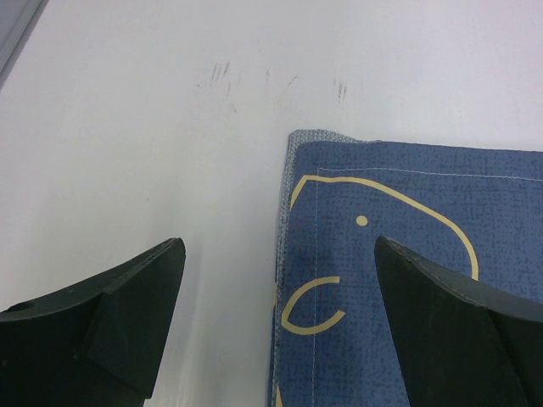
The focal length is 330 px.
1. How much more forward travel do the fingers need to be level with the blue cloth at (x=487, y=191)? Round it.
~5cm
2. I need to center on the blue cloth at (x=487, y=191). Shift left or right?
right
